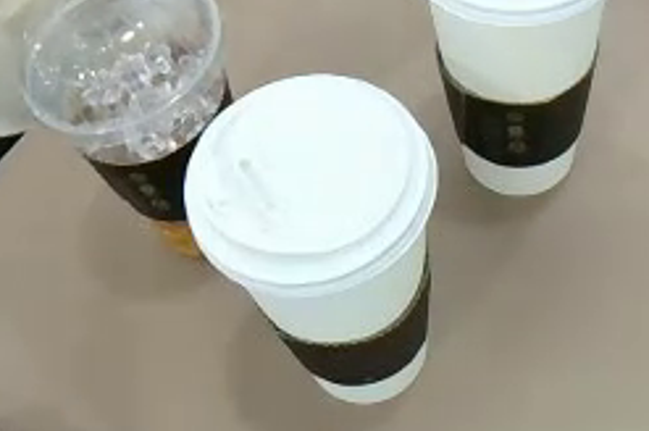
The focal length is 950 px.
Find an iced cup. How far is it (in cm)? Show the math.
Position in the image: (127, 38)
Edges: (89, 160), (219, 23)
Apparent size = √((219 - 89)² + (160 - 23)²) = 189 px
Real size ≈ 8.1 cm
Depth = focal length · real size / apparent size = 950 · 8.1 / 189 = 40.7 cm
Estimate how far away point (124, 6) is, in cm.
37.8
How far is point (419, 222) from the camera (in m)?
0.33
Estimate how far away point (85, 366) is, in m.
0.51
